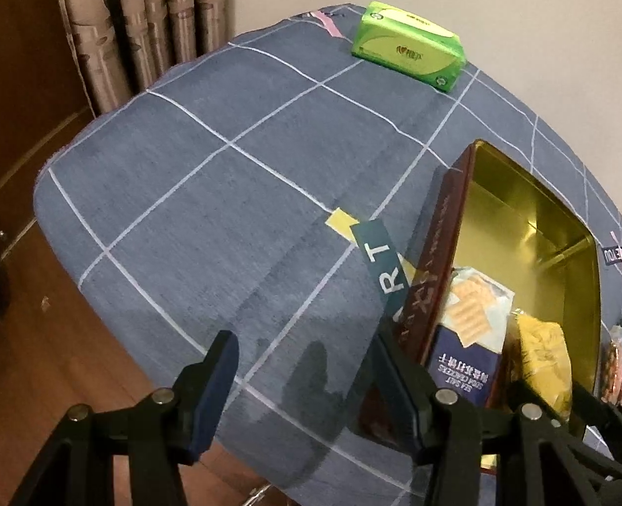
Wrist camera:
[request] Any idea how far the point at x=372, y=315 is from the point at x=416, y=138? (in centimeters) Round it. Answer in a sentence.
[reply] The distance from the point at x=372, y=315 to the point at x=416, y=138 is 18 centimeters.
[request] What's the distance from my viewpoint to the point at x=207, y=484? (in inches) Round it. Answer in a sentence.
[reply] The camera is separated from the point at x=207, y=484 by 20 inches.
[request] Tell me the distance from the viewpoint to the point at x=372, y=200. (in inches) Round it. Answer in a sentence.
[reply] From the lens, the point at x=372, y=200 is about 9 inches away.
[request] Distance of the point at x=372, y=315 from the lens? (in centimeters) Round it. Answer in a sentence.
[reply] The estimated depth of the point at x=372, y=315 from the camera is 19 centimeters.
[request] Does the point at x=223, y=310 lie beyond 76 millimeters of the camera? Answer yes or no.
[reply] Yes.
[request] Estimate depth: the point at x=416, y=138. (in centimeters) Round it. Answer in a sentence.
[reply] Along the camera's viewing axis, the point at x=416, y=138 is 27 centimeters out.
